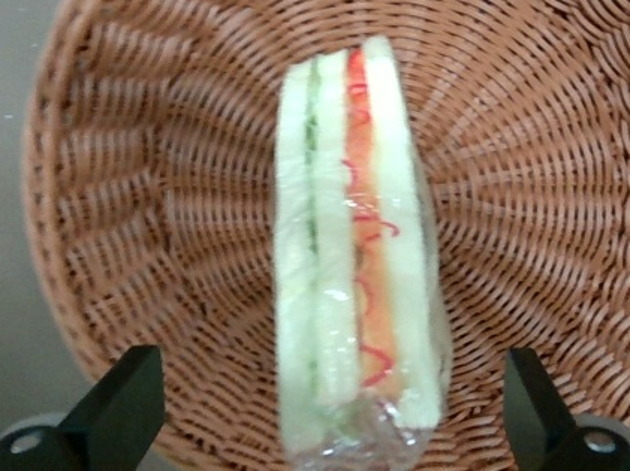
To line up with the basket at (617,29), should the gripper head left or head right?
Right
Seen from the wrist camera, is moving the sandwich toward the basket at (617,29) a move to the right or to the left?
Right
in the photo, does the sandwich have to go down or up to get to the basket at (617,29)?
Up
